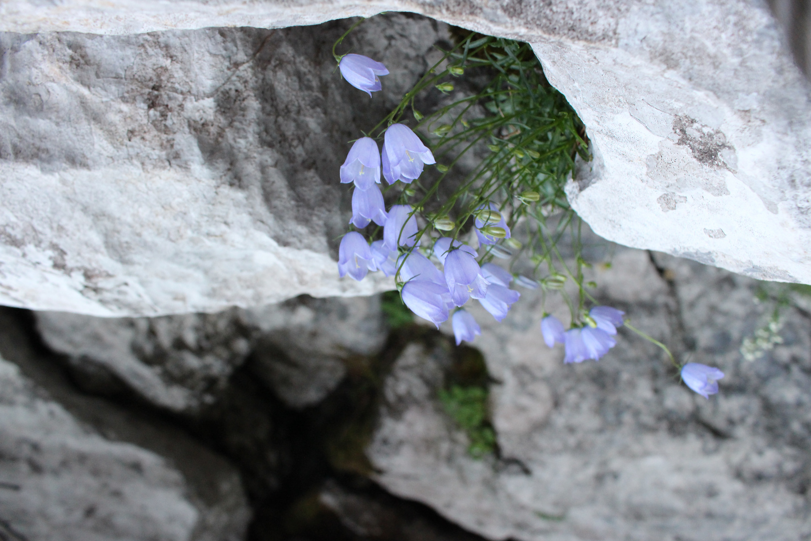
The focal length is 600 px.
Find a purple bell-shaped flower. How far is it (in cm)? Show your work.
Pixel: (404, 155)
Edge pixels: (400, 124), (407, 183)
Span in the image = sqrt((407 - 400)^2 + (183 - 124)^2) = 59 px
Actual span ≈ 1.7 cm
Distance = focal length * actual span / span in the image = 600 * 1.7 / 59 = 17.3 cm
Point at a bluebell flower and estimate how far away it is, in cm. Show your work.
Pixel: (460, 270)
Edge pixels: (443, 237), (474, 298)
Span in the image = sqrt((474 - 443)^2 + (298 - 237)^2) = 68 px
Actual span ≈ 2.0 cm
Distance = focal length * actual span / span in the image = 600 * 2.0 / 68 = 17.6 cm
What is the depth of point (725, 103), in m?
0.139
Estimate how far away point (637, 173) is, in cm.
16.9
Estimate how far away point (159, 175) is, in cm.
18.6
